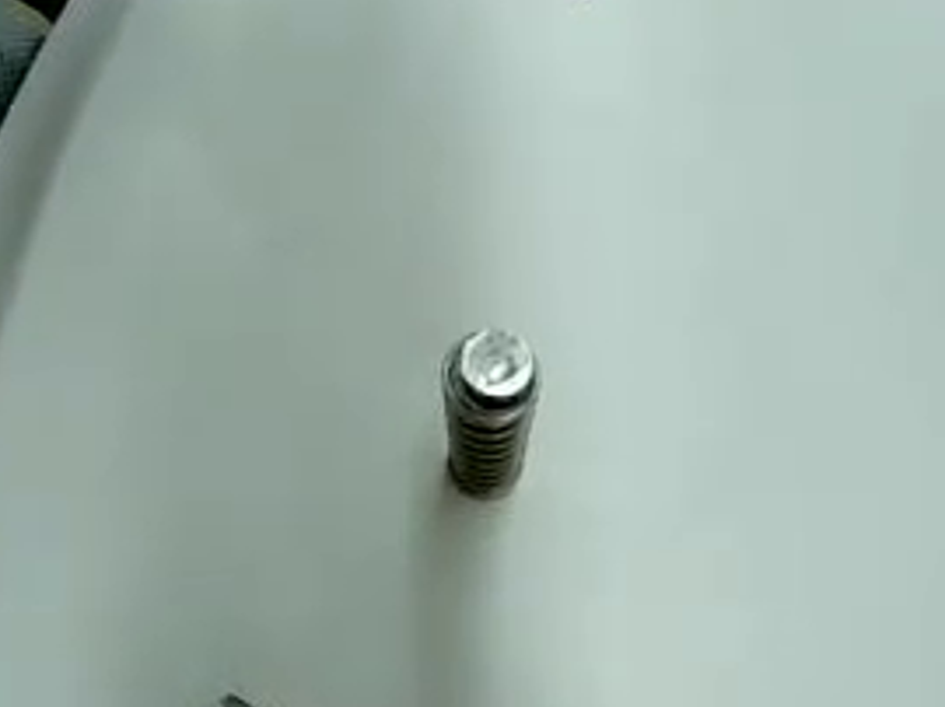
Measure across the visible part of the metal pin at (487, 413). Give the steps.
True size ≈ 1.5 cm
Edge pixels: (446, 413), (533, 413)
Size in the image = 533 - 446 = 87 px
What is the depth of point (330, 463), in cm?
17.0
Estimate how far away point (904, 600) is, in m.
0.159
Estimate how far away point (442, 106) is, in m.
0.206
